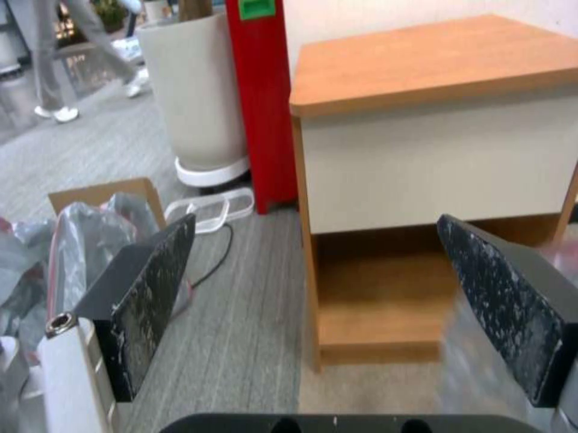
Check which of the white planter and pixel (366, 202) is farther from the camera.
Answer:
Looks like the white planter.
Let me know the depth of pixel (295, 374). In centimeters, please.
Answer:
62.3 cm or so.
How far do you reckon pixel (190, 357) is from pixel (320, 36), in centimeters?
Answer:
Just about 62.4 cm.
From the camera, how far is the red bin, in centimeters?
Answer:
The camera is 88.7 cm from the red bin.
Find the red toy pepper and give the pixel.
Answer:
No red toy pepper in view, so I can't say.
